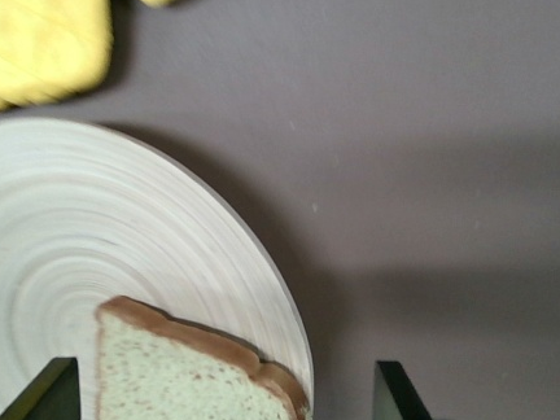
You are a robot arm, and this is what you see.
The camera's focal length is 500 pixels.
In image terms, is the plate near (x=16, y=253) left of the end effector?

Yes

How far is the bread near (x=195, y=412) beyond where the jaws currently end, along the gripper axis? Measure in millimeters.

93 millimeters or so.

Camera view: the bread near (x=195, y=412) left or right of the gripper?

It's left for the bread near (x=195, y=412).

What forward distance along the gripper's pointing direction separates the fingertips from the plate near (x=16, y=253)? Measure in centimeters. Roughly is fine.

Close to 15 centimeters.

